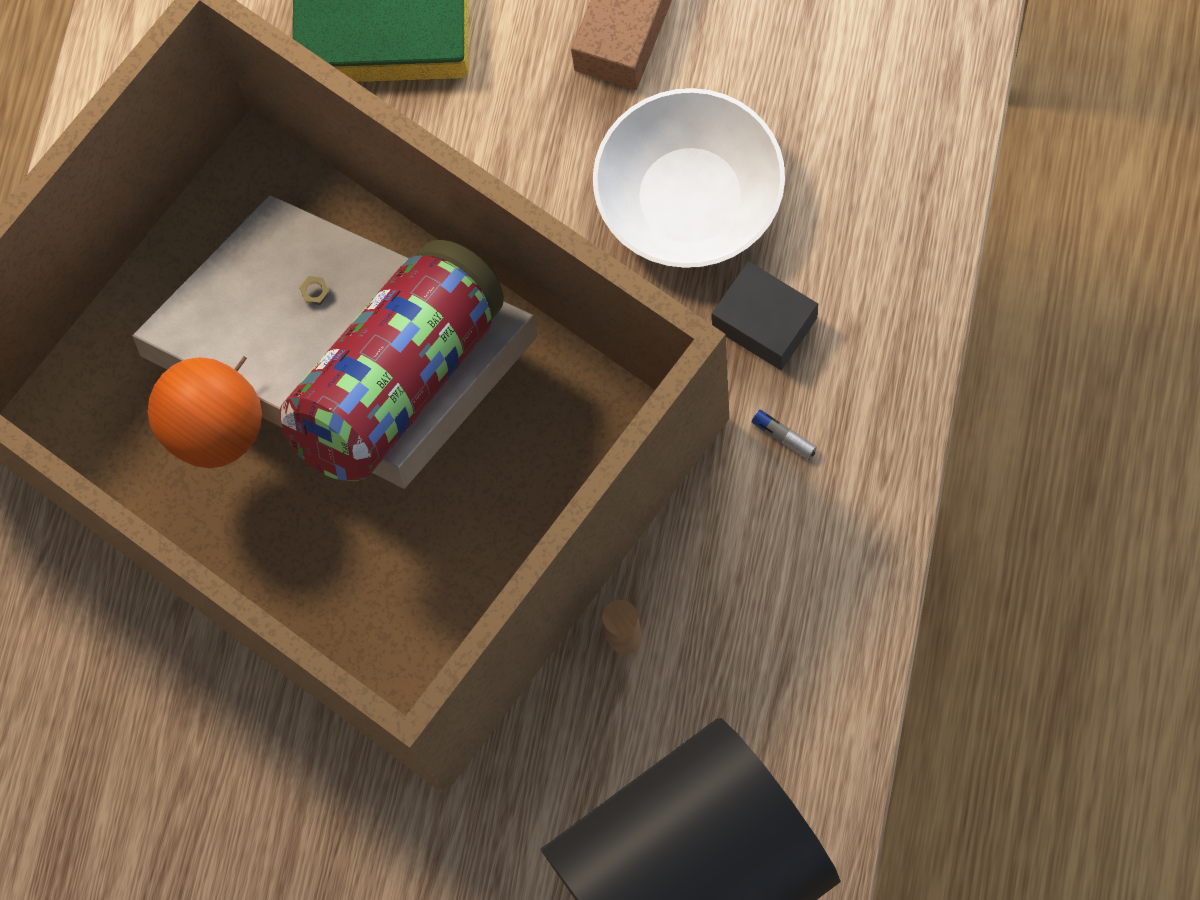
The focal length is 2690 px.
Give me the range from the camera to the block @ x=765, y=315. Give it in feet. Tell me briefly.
Maybe 6 ft.

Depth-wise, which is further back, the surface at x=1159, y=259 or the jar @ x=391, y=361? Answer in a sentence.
The surface at x=1159, y=259 is the more distant one.

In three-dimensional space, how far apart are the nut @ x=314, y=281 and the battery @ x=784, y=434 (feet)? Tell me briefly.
About 1 ft apart.

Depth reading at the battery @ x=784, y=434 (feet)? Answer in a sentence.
The battery @ x=784, y=434 sits about 6 ft away.

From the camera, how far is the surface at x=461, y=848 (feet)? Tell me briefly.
Roughly 5 ft from the viewpoint.

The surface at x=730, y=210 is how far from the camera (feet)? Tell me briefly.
6 ft or so.

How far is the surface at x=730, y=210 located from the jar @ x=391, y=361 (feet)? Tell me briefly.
roughly 1 ft

